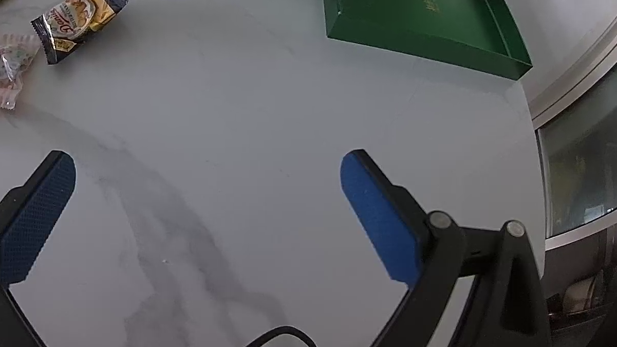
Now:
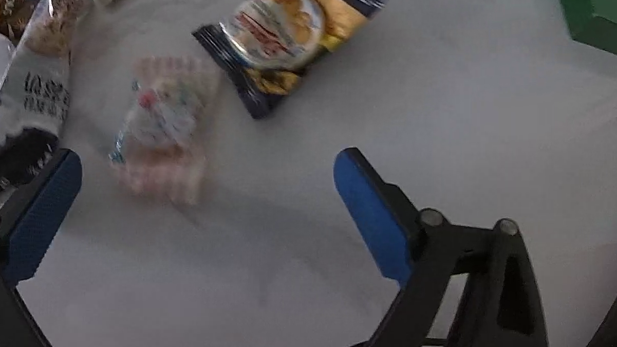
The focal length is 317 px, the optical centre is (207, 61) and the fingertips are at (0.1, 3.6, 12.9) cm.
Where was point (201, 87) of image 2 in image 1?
[29, 49]
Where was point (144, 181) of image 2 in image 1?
out of view
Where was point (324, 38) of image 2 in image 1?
[91, 23]
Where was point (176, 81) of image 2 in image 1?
[17, 46]
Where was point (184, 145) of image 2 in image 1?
[13, 77]
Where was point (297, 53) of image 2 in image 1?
[76, 31]
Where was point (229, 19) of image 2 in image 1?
[47, 13]
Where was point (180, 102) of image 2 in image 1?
[16, 55]
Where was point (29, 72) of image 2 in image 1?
out of view
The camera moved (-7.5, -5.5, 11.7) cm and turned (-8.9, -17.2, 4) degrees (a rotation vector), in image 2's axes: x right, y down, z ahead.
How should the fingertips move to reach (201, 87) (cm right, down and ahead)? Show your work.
In image 1: (29, 49)
Lens distortion: large, but it has little effect on this depth
With the camera's turn undone = (29, 49) rotated by (8.9, 17.2, -4) degrees = (135, 11)
Parallax in y = 11 - 87 = -76 px
Pixels from centre = 11 - 61 = -50 px
Depth = (focal length × move down - pixels from centre × move ahead) / parallax = (317 × (-5.5) - (-50) × 11.7) / (-76) = (-1743.5 - (-585)) / (-76) = -1158.5 / (-76) = 15.2 cm
Right of the camera = (x - centre x) × depth / focal length = (201 - 207) × 15.2 / 317 = -0.3 cm
Down from the camera = (y - centre y) × depth / focal length = (87 - 61) × 15.2 / 317 = 1.2 cm
Offset = (right, down, depth) - fingertips = (-0.3, 1.2, 15.2) - (0.1, 3.6, 12.9) = (-0.4, -2.4, 2.3) cm
Would closing now pinch that exact spot? no
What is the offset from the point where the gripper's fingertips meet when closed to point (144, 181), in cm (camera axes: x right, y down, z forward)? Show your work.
In image 1: out of view, so can't triangulate
Depth ≈ 14.0 cm
Right of the camera ≈ -3.0 cm
Down from the camera ≈ 5.7 cm
Offset = (right, down, depth) - fingertips = (-3.0, 5.7, 14.0) - (0.1, 3.6, 12.9) = (-3.1, 2.1, 1.1) cm
Would closing now pinch that exact spot? no
